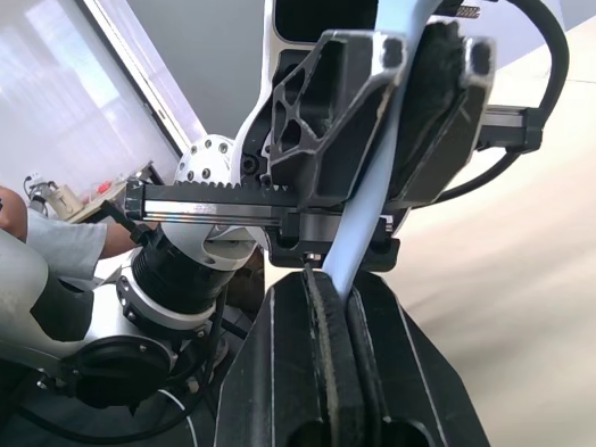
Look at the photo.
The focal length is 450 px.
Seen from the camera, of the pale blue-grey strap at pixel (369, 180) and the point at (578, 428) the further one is the point at (578, 428).
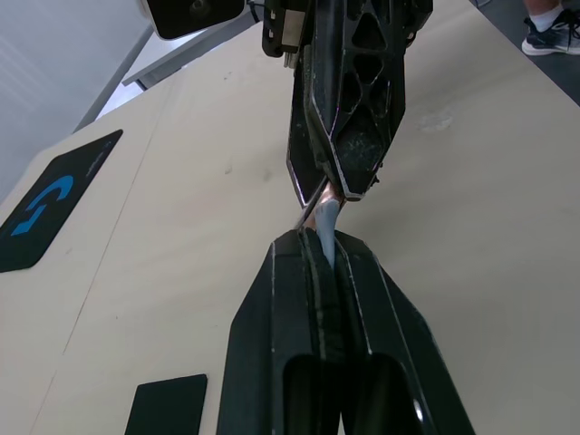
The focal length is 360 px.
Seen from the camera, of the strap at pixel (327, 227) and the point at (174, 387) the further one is the point at (174, 387).
